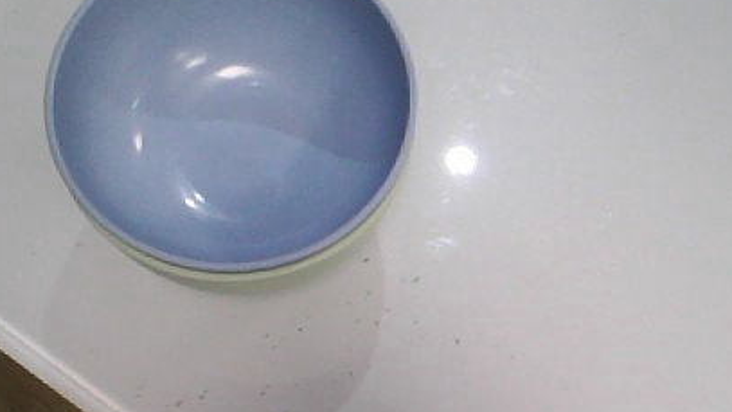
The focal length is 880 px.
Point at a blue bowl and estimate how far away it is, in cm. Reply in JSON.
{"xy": [231, 85], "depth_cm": 38.0}
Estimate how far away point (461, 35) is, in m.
0.432
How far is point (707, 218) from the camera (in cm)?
39.5
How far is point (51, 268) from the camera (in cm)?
37.4
